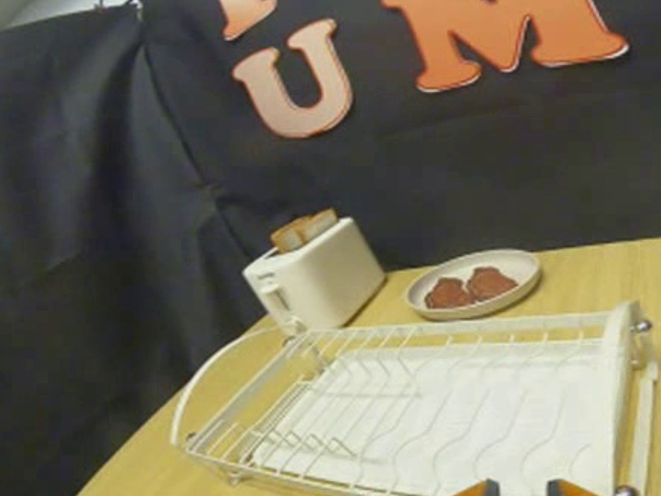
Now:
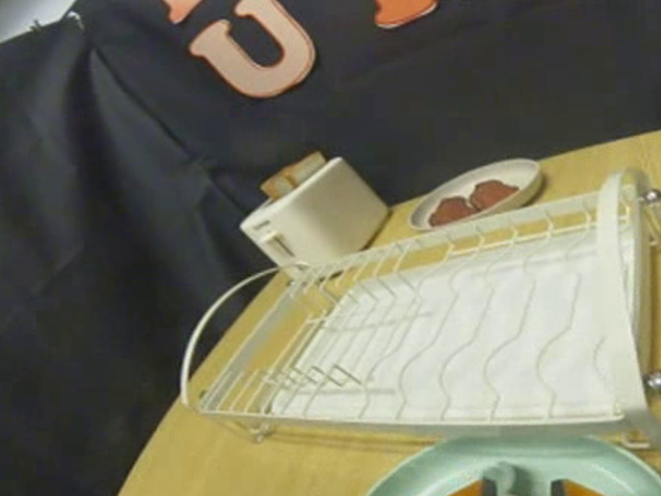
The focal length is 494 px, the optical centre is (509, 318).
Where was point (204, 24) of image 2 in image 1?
[253, 49]
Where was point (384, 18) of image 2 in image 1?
[425, 81]
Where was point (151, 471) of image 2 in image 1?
[112, 487]
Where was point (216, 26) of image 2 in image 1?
[264, 53]
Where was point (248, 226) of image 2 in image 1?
[251, 274]
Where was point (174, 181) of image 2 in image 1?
[182, 201]
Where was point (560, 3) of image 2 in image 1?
[596, 93]
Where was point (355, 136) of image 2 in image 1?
[369, 196]
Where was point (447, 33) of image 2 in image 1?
[482, 107]
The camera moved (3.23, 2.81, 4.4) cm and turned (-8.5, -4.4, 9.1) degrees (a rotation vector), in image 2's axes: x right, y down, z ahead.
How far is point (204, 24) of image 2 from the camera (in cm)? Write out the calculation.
Same point in image 1: (253, 49)
Lens distortion: too large to triangulate
Depth by eye ~ 68.9 cm
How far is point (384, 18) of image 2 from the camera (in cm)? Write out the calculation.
Same point in image 1: (425, 81)
Lens distortion: too large to triangulate
Depth by eye ~ 65.1 cm
